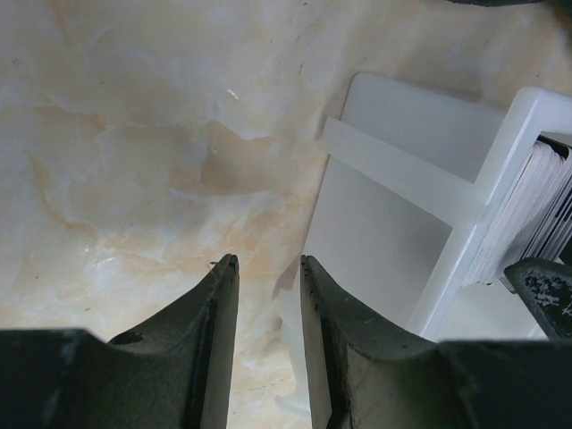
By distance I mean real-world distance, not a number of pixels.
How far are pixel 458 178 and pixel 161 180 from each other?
9.9 cm

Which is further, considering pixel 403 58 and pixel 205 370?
pixel 403 58

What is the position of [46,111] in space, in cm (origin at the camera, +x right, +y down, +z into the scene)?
(-7.0, -3.0, 10.9)

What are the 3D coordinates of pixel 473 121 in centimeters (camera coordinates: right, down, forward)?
(5.8, -2.9, 12.1)

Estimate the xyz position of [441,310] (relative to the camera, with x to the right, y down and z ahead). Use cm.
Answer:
(5.2, 3.2, 13.0)

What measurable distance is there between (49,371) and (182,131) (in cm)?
11.4

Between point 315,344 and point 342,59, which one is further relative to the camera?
point 342,59

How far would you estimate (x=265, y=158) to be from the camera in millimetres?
159

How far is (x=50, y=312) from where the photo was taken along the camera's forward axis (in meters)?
0.140

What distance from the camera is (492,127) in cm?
11.6

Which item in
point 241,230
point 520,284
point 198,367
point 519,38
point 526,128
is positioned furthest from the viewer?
point 519,38

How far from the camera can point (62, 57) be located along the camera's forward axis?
0.105 m

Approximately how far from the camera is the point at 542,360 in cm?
3.3

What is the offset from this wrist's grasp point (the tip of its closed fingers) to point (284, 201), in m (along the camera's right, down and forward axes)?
(0.006, -0.025, 0.027)

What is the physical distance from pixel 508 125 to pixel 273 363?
0.188 meters

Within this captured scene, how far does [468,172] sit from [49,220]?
0.135m

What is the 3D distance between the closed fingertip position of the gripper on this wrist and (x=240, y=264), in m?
0.036

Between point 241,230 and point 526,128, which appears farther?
point 241,230

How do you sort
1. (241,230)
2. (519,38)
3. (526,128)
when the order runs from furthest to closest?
(519,38) → (241,230) → (526,128)

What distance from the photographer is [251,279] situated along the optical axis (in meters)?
0.189

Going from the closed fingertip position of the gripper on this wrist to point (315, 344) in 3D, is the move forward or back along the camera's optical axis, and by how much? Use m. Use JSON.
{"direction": "back", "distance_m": 0.046}

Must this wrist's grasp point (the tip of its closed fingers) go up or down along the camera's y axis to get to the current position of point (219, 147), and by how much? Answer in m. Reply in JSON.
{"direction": "up", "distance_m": 0.045}

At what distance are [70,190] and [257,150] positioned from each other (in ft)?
0.230

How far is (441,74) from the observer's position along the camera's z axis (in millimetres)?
191

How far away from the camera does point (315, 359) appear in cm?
10.0

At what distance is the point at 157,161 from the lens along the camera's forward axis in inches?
5.31

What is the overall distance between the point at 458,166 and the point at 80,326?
15.1 cm
